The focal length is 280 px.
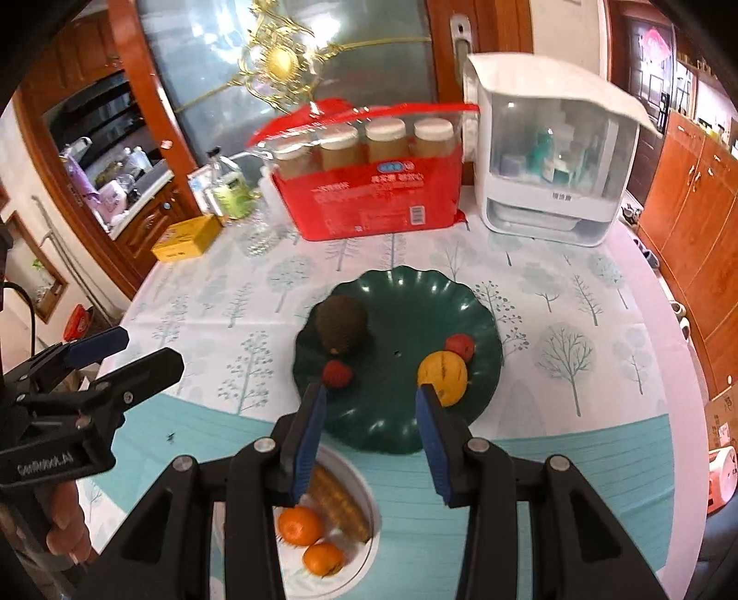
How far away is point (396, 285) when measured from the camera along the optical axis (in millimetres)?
378

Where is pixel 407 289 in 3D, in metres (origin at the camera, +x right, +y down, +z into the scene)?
(0.049, -0.037, 0.373)

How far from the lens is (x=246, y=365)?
0.361m

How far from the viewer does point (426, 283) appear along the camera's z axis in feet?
1.204

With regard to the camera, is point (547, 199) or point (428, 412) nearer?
point (428, 412)

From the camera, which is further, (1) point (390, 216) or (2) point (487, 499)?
(1) point (390, 216)

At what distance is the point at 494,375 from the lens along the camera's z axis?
272 mm

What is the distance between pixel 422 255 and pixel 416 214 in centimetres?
6.9

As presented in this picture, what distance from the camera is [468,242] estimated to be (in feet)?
1.410

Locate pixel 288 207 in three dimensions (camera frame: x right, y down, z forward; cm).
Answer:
(-13.4, -18.0, 42.5)

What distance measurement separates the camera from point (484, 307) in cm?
32.2

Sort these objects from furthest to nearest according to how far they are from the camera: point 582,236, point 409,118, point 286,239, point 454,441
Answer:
1. point 286,239
2. point 582,236
3. point 409,118
4. point 454,441

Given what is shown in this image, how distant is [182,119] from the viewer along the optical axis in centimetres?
45.2

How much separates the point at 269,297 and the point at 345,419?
0.242m

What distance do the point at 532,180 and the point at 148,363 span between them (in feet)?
1.528

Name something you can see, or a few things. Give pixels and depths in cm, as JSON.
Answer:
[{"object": "brown fuzzy fruit", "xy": [342, 323], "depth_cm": 31.1}, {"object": "dark green wavy plate", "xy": [415, 286], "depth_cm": 37.1}, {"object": "white plate", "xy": [369, 503], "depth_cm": 24.1}, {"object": "yellow fruit", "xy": [443, 376], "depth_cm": 25.3}]

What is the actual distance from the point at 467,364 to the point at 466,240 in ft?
0.757

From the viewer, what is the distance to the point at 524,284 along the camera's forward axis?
0.364 metres
